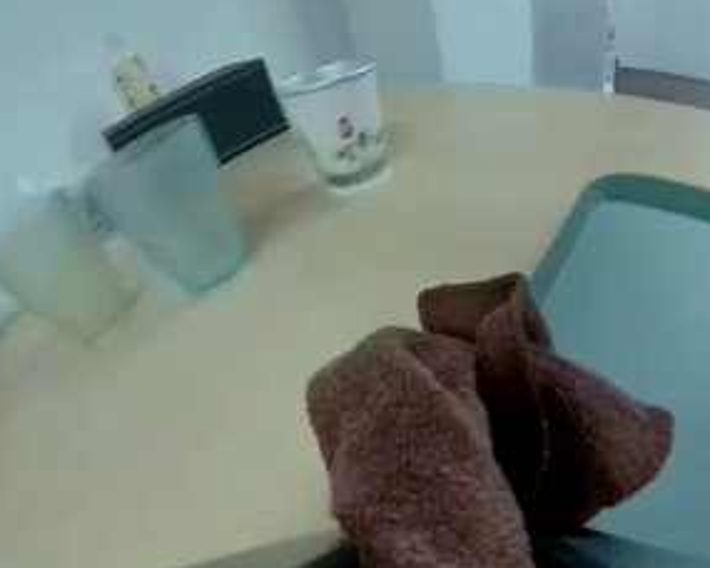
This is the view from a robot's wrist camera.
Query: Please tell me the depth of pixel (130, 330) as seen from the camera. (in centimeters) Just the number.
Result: 26.4
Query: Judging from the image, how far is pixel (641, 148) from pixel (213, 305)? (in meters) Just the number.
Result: 0.344
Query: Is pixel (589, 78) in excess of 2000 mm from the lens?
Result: No
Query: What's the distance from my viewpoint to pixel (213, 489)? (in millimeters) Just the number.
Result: 147
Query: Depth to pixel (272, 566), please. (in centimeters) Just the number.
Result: 7.4
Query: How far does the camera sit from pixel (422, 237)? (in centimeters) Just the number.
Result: 22.9
